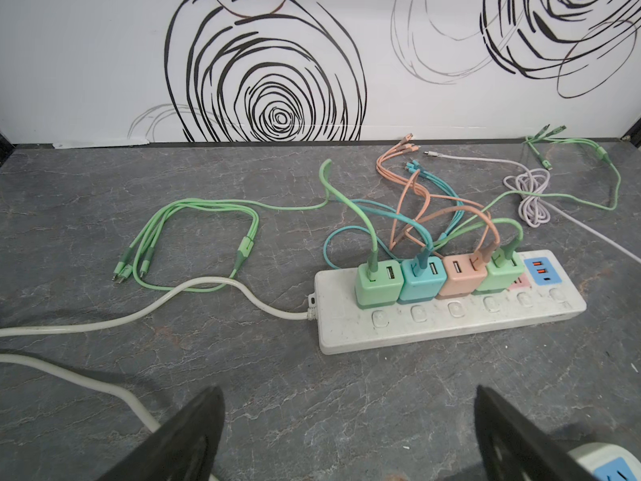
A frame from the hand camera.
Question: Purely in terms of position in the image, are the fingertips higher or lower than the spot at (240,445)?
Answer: Higher.

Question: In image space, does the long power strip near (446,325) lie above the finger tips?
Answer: Yes.

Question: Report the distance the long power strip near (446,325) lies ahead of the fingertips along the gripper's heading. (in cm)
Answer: 14.7 centimeters.

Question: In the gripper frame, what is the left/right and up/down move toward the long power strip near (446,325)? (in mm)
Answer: Right 102 millimeters / down 103 millimeters.

